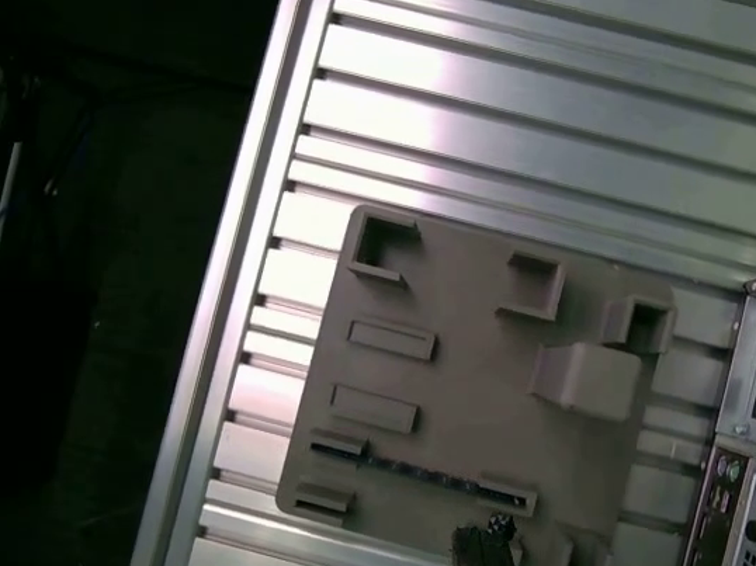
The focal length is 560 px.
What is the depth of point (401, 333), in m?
0.352
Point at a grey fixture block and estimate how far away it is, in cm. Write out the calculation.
Pixel: (572, 374)
Edge pixels: (576, 412), (594, 344)
Apparent span = sqrt((594 - 576)^2 + (412 - 344)^2) = 70 px
Physical span: about 2.8 cm
Distance = focal length * physical span / apparent span = 560 * 2.8 / 70 = 22.4 cm
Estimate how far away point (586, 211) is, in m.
0.371
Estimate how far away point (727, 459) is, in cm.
33.4
